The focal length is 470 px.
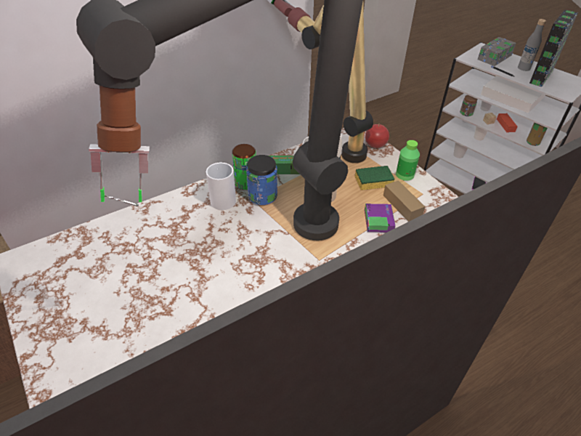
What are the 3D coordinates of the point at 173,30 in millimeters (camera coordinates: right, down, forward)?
(-183, -295, 746)

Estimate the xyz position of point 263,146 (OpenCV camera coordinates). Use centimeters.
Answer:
(-11.0, -29.0, 192.0)

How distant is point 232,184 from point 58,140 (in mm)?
593

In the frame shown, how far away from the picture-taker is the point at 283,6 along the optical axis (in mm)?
1378

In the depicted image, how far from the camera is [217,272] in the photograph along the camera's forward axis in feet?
3.801

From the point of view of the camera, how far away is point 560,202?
108.1 centimetres

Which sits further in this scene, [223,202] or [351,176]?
[351,176]

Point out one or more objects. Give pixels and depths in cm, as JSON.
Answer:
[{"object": "jar", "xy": [262, 179], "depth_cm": 125.5}, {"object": "mug", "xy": [221, 187], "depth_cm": 125.6}, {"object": "can", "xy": [241, 163], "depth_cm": 130.3}, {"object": "box", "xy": [379, 217], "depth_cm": 125.9}]

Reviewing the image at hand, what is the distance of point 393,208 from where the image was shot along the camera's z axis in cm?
132.2

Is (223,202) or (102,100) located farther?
(223,202)

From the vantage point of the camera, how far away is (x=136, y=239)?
1232mm

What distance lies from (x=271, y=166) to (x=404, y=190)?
377mm

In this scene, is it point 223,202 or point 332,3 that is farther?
point 223,202

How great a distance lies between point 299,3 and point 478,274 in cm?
108.1

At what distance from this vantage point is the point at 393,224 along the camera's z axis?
1241 mm

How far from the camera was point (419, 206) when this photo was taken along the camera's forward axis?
1272 mm

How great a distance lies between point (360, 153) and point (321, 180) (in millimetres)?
400

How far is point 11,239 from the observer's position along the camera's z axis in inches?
61.44
